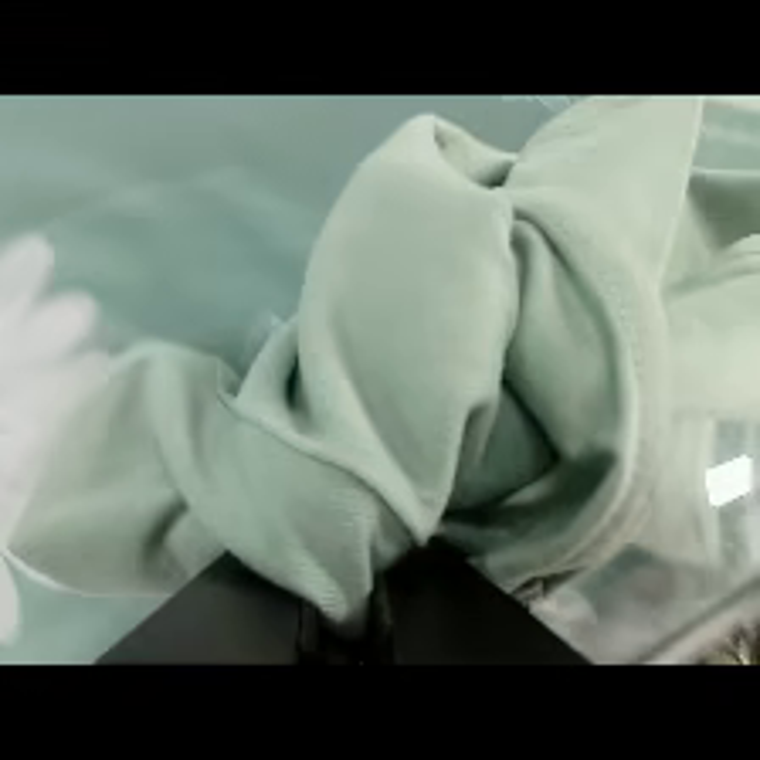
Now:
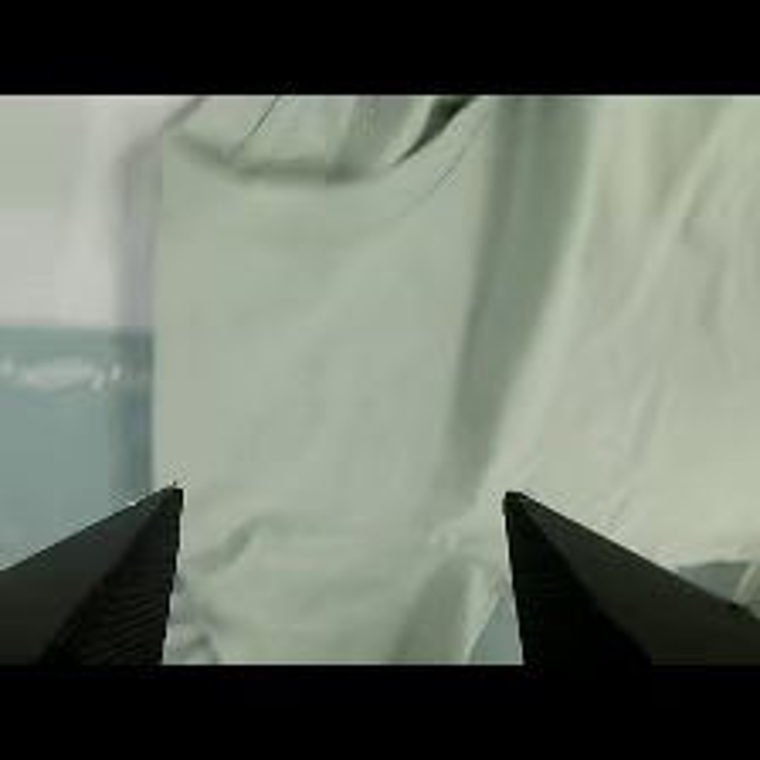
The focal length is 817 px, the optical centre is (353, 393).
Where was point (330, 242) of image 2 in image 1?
out of view
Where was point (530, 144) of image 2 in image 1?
out of view
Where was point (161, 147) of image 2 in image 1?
out of view
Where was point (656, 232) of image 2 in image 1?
out of view
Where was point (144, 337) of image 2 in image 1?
out of view
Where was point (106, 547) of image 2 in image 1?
on the gripper
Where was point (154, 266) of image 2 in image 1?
out of view
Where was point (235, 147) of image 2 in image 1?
out of view
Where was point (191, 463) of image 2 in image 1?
out of view
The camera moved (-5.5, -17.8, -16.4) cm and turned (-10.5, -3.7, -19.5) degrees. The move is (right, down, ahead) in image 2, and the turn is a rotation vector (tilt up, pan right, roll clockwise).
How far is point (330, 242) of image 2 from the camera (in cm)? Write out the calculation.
Same point in image 1: out of view, so can't triangulate
Estimated depth ≈ 31.8 cm
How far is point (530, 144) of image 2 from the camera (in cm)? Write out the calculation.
Same point in image 1: out of view, so can't triangulate
Estimated depth ≈ 35.4 cm
